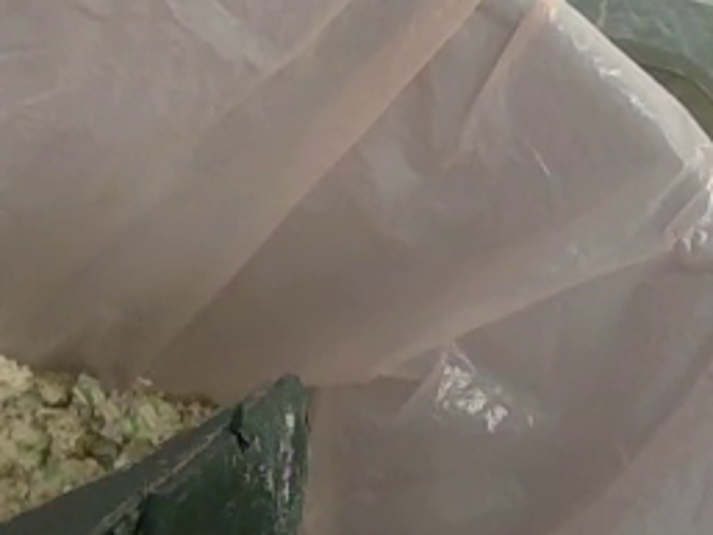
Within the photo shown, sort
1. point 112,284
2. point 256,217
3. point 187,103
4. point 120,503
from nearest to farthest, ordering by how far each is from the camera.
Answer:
1. point 120,503
2. point 187,103
3. point 256,217
4. point 112,284

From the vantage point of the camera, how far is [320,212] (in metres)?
0.318

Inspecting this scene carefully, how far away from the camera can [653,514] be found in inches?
9.84

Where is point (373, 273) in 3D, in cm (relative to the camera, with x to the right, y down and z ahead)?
(0.6, 0.2, 32.3)

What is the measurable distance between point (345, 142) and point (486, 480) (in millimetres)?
100

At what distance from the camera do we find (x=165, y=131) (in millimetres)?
296

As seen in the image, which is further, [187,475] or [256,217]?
[256,217]

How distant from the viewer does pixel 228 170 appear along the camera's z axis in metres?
0.311

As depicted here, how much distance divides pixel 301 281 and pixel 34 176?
0.080 m

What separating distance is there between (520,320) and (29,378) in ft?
0.666

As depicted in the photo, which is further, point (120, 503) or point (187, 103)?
point (187, 103)

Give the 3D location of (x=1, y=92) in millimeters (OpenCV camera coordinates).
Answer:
(-79, -40, 268)

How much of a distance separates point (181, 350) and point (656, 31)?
1.483 ft

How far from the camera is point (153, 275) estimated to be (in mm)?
363

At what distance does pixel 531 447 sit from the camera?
0.294 meters

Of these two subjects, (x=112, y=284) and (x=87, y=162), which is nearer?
(x=87, y=162)

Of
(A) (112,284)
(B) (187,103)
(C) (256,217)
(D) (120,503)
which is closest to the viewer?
(D) (120,503)

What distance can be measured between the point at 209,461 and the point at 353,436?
213mm

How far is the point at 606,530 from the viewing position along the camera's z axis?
0.856 ft

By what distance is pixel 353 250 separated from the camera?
32.3 centimetres

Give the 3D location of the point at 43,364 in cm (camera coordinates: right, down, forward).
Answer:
(-11.0, 3.5, 42.0)

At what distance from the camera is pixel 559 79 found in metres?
0.258

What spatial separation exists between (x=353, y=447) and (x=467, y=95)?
0.380ft
